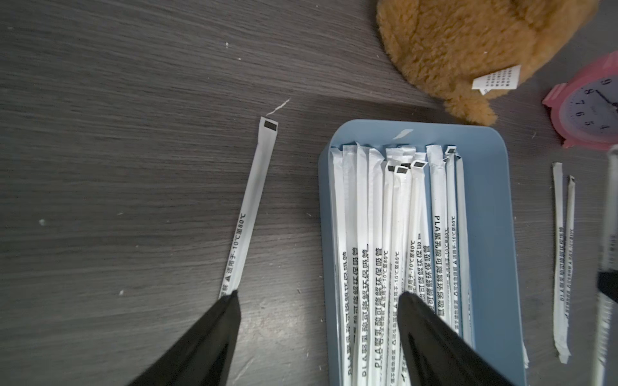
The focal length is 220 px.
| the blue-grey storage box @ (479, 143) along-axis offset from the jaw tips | 146 mm |
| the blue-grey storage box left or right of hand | right |
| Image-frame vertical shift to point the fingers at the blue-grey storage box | up |
